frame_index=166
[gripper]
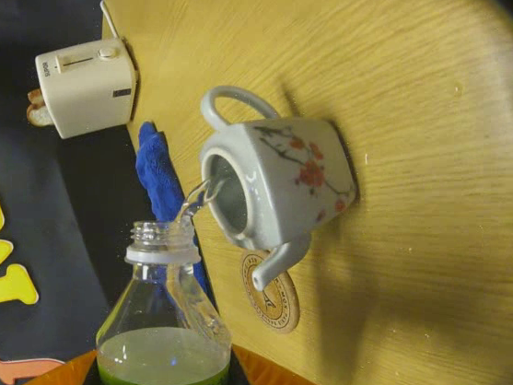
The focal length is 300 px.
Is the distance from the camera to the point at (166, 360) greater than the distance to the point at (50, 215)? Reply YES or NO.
NO

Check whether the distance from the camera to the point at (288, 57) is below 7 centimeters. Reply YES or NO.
NO

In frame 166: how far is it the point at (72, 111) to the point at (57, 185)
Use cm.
18.6

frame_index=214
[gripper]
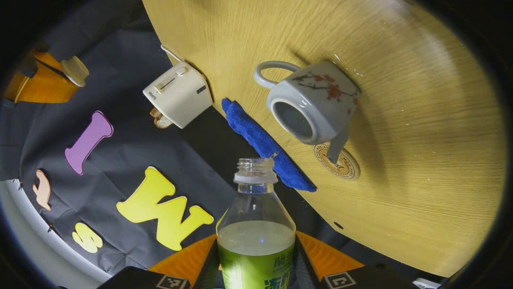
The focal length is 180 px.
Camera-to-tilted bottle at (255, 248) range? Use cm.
8.6

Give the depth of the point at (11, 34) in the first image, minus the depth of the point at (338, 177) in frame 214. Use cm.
7.5

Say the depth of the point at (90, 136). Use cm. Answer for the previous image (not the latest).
50.0

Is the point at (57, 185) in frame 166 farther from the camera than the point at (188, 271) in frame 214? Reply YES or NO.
YES

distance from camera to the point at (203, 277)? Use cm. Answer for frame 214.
6.3

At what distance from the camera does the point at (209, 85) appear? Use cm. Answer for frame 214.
42.0

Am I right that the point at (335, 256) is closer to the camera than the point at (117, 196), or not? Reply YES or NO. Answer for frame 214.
YES

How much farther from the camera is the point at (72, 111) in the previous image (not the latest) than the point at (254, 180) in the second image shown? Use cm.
26.2

